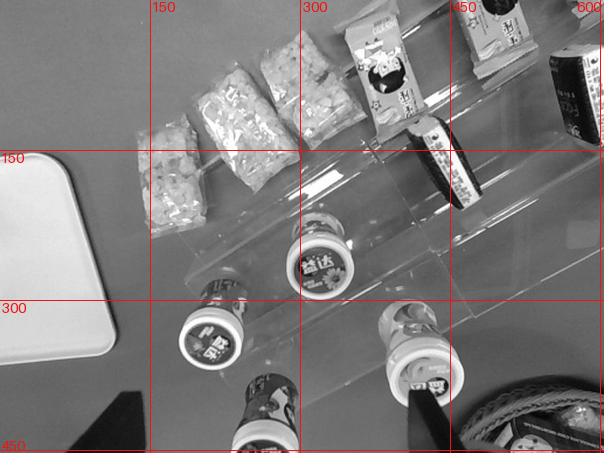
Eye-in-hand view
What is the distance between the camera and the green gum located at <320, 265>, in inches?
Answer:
14.4 inches
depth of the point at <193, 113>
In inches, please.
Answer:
19.6 inches
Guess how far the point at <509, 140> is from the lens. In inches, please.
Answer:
19.5 inches
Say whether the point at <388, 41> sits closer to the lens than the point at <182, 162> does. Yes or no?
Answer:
yes
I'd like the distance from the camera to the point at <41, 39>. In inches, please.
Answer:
18.9 inches
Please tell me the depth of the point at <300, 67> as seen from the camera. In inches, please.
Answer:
17.6 inches
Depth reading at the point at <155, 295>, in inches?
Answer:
22.4 inches
